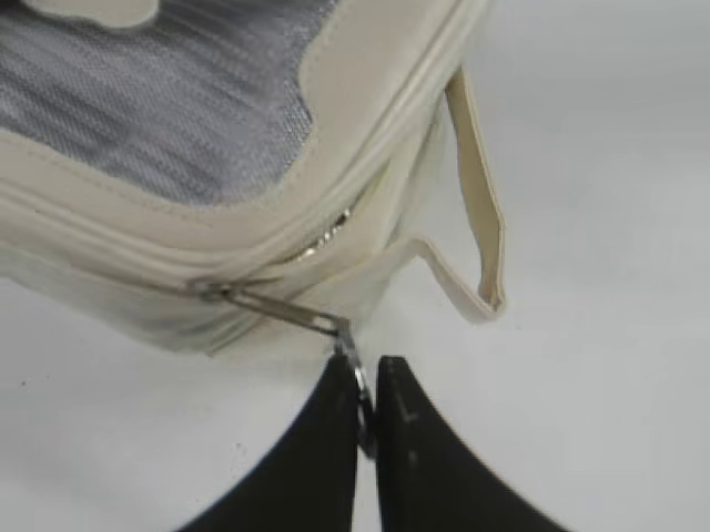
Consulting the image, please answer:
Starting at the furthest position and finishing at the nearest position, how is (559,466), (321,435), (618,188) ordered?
1. (618,188)
2. (559,466)
3. (321,435)

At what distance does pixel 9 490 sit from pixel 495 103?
0.292 metres

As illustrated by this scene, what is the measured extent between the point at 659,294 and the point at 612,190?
2.13 inches

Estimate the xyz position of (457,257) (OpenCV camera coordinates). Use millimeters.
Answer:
(48, 5, 257)

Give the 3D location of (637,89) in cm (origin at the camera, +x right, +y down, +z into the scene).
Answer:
(14.7, -8.3, 28.7)

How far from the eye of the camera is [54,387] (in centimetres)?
25.2

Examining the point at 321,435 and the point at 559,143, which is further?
the point at 559,143

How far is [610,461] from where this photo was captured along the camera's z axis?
21.8 cm

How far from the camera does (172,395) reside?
244 millimetres

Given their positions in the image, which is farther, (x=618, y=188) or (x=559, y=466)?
(x=618, y=188)

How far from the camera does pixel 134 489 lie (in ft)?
0.755

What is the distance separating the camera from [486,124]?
0.940ft

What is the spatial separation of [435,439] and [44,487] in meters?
0.220

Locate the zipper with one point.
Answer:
(250, 297)

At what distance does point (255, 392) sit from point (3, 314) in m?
0.134

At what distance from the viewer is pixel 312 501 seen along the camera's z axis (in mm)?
68

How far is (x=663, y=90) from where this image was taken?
0.936 feet

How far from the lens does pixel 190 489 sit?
0.228 metres
